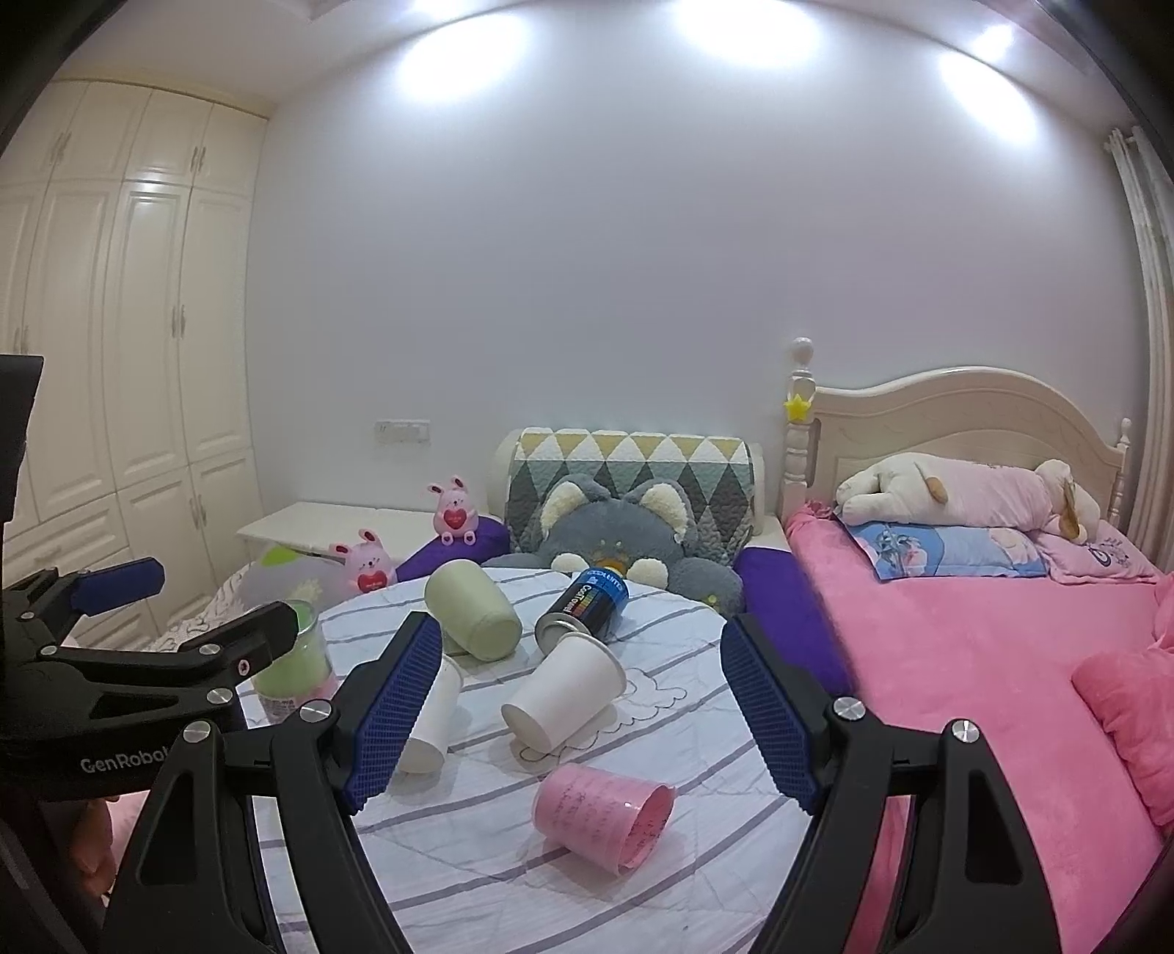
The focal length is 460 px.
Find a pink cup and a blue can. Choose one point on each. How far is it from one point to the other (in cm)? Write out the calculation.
Pink cup: pixel (609, 820), depth ≈ 20.7 cm
Blue can: pixel (588, 607), depth ≈ 43.4 cm
Offset across the image ≈ 7.4 cm
Depth offset = 43.4 - 20.7 = 22.7 cm
Distance = √(offset across the image² + depth offset²) = √(7.4² + 22.7²) = 23.9 cm
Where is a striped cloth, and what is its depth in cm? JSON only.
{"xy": [462, 866], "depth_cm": 21.3}
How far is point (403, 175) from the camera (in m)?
1.211
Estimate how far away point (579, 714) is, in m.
0.322
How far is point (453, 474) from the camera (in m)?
1.515
